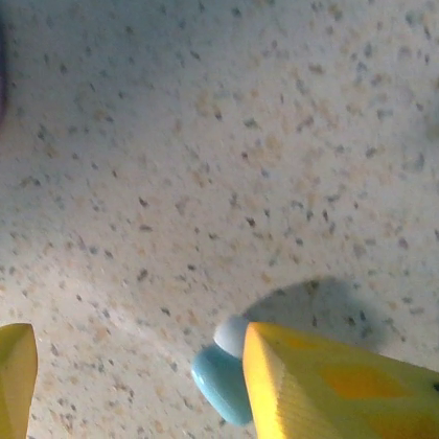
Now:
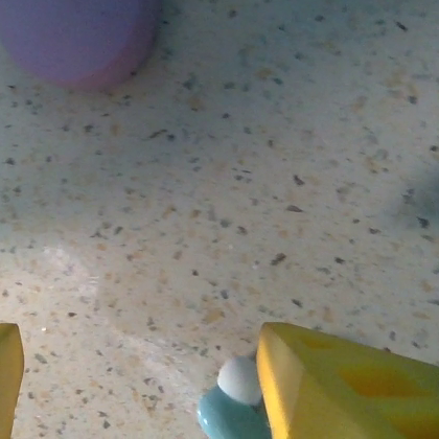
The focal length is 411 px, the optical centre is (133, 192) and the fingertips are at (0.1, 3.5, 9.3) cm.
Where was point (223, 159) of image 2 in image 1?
[81, 194]
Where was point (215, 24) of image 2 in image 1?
[52, 80]
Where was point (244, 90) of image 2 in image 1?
[85, 132]
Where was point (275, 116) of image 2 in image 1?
[113, 150]
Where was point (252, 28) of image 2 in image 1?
[80, 78]
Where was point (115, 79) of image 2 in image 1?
out of view
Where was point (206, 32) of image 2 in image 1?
[46, 88]
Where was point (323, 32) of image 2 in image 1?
[136, 72]
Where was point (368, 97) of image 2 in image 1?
[183, 120]
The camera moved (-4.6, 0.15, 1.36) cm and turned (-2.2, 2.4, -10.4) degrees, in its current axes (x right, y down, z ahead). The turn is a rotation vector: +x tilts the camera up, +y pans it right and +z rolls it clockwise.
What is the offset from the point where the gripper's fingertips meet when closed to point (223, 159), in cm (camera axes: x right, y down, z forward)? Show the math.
Same point in image 1: (81, 194)
Lens distortion: small
With the camera's turn undone = (81, 194) rotated by (2.2, -2.4, 10.4) degrees = (65, 167)
Parallax in x = 65 - 223 = -158 px
Pixels from centre = 65 - 133 = -68 px
Depth = (focal length · move right - pixels from centre · move ahead) / parallax = (411 · (-4.6) - (-68) · 1.36) / (-158) = (-1890.6 - (-92.48)) / (-158) = -1798.12 / (-158) = 11.4 cm
Right of the camera = (x - centre x) · depth / focal length = (223 - 133) · 11.4 / 411 = 2.5 cm
Down from the camera = (y - centre y) · depth / focal length = (159 - 192) · 11.4 / 411 = -0.9 cm
From the fingertips = (right, down, depth) - fingertips = (2.5, -0.9, 11.4) - (0.1, 3.5, 9.3) = (2.4, -4.4, 2.1) cm
Between the fingers? no
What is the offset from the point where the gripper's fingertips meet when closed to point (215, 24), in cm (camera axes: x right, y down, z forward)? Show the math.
Same point in image 1: (52, 80)
Lens distortion: small
With the camera's turn undone = (52, 80) rotated by (2.2, -2.4, 10.4) degrees = (56, 47)
Parallax in x = 56 - 215 = -159 px
Pixels from centre = 56 - 133 = -77 px
Depth = (focal length · move right - pixels from centre · move ahead) / parallax = (411 · (-4.6) - (-77) · 1.36) / (-159) = (-1890.6 - (-104.72)) / (-159) = -1785.88 / (-159) = 11.2 cm
Right of the camera = (x - centre x) · depth / focal length = (215 - 133) · 11.2 / 411 = 2.2 cm
Down from the camera = (y - centre y) · depth / focal length = (24 - 192) · 11.2 / 411 = -4.6 cm
From the fingertips = (right, down, depth) - fingertips = (2.2, -4.6, 11.2) - (0.1, 3.5, 9.3) = (2.1, -8.1, 1.9) cm
Between the fingers? no
